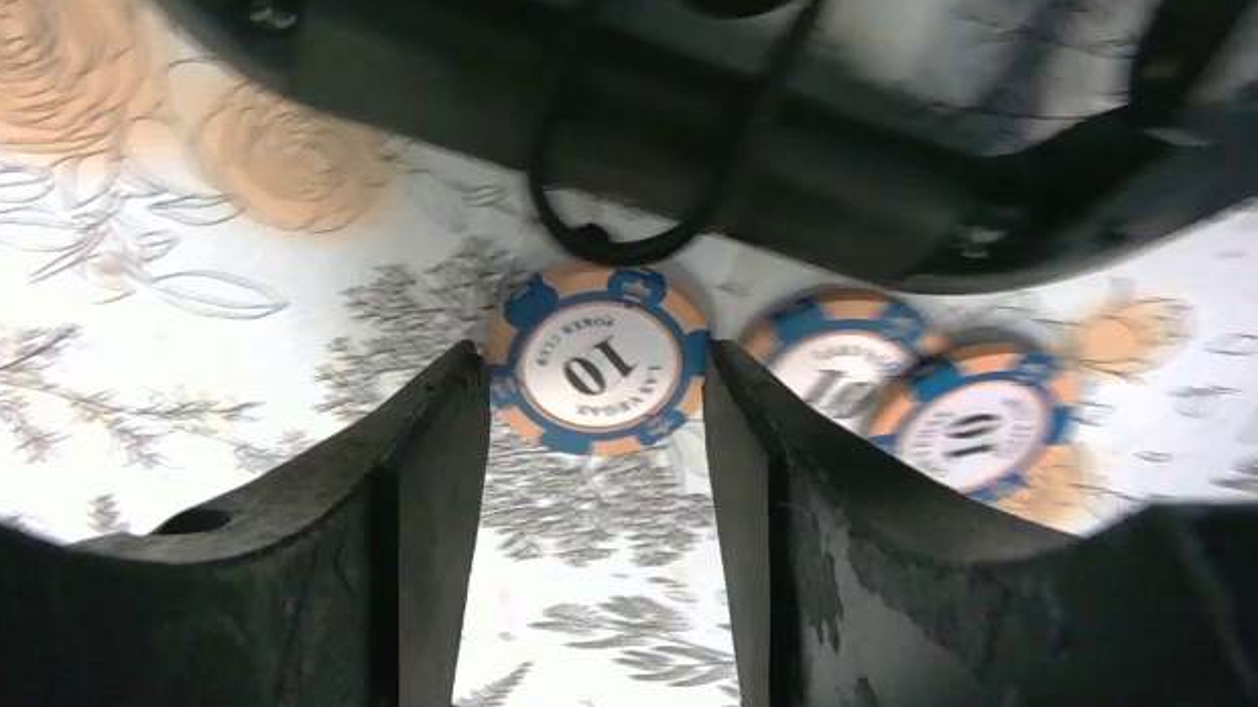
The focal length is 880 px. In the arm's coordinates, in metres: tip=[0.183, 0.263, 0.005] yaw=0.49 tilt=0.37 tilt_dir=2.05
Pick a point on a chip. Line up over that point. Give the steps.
Chip: at (970, 421)
Going straight down, the gripper lands at: (594, 356)
Offset right in the picture ≈ 0.068 m
Offset up in the picture ≈ -0.016 m
Picture right, in the arm's axes = (cos(yaw), sin(yaw)) = (cos(0.49), sin(0.49)) = (0.882, 0.471)
Picture up, in the arm's axes = (-sin(yaw), cos(yaw)) = (-0.471, 0.882)
Move = offset right * picture right + offset up * picture up = 0.068 * (0.882, 0.471) + (-0.016) * (-0.471, 0.882) = (0.068, 0.018) m
Target = tip + move = (0.183, 0.263) + (0.068, 0.018) = (0.251, 0.281) m
Length of the move = sqrt(0.068^2 + 0.018^2) = 0.070 m
Lined up before moving (within 0.02 m)? 0.070 >= 0.02, so no
